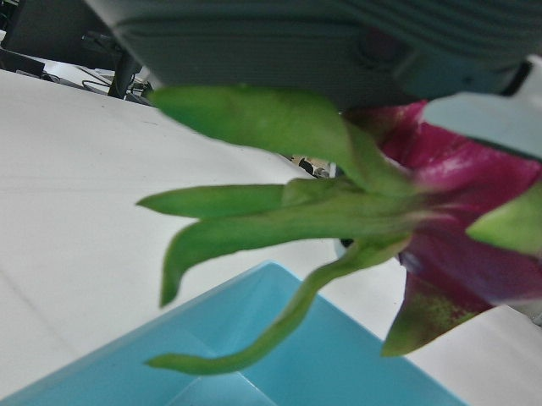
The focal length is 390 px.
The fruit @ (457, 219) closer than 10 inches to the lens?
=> yep
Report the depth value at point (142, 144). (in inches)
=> roughly 29.3 inches
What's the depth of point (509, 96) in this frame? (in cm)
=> roughly 7.9 centimeters
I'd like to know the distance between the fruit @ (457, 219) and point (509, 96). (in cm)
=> roughly 4.6 centimeters
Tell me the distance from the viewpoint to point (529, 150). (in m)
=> roughly 0.084 meters
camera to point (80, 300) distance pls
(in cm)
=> roughly 31.9 centimeters
